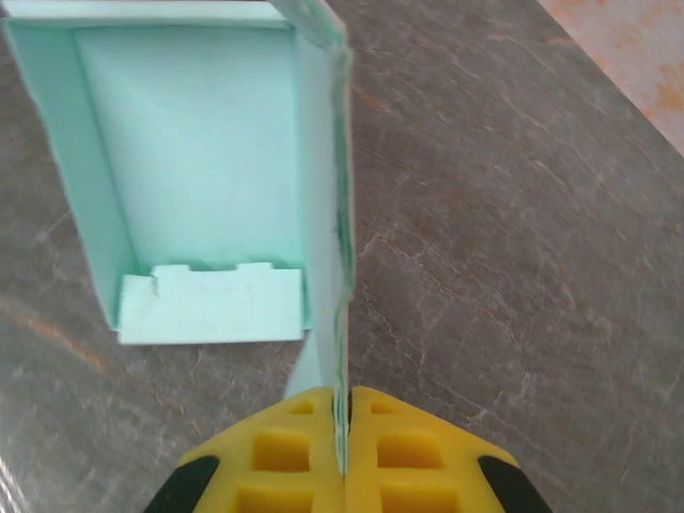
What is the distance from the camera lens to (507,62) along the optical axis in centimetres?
39.3

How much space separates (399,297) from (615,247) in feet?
0.669

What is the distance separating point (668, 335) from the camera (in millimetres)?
336

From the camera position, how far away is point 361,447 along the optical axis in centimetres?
6.6

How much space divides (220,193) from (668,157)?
1.407 ft

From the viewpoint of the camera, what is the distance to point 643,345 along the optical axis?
32.7cm

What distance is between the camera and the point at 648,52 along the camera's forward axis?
1.286 ft

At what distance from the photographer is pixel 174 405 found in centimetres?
23.9

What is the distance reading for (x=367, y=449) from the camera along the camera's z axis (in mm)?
66

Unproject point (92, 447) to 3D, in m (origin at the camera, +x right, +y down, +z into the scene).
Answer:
(-0.137, 0.105, 0.223)

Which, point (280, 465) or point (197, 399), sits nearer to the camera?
point (280, 465)

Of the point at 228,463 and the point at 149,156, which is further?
the point at 149,156

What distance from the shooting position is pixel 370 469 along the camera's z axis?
61mm

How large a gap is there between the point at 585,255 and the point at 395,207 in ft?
0.543

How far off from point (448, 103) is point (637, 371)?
0.262 meters

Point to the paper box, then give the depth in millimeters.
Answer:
(192,160), 203 millimeters

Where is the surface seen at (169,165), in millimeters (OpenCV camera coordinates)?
(-86, -43, 203)

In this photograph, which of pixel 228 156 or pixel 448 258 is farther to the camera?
pixel 448 258
